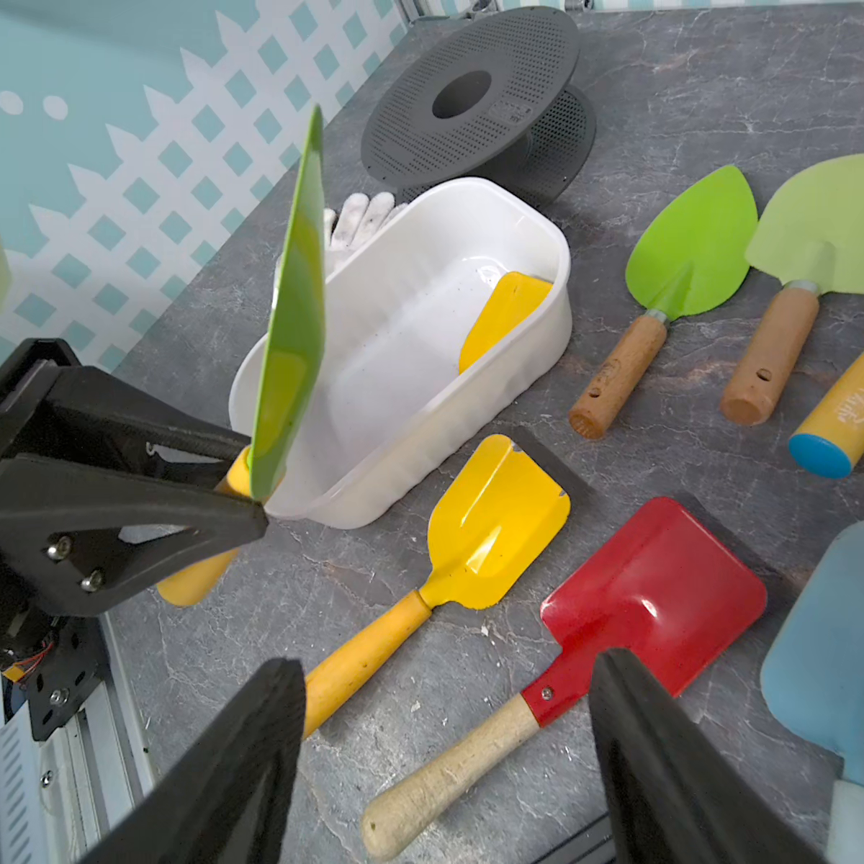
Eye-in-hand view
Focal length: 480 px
Operator: Is the yellow shovel blade seen at [521, 292] still farther away than 19 in along the line the tool tip is pointing?
(A) No (B) Yes
Robot: (A)
Operator: What's the left/right, up/down, in/out move that gets the jaws onto the bright green blade seen at [684, 271]?
(A) 6.0 in to the left, 1.1 in down and 10.2 in forward (B) 6.0 in to the right, 1.1 in up and 10.2 in forward (C) 6.0 in to the left, 1.1 in up and 10.2 in forward (D) 6.0 in to the right, 1.1 in down and 10.2 in forward
Robot: (B)
Operator: My fingers vs the yellow shovel blade seen at [521, 292]: how far apart, left to right?
(A) 2.0 in to the left (B) 2.0 in to the right
Robot: (B)
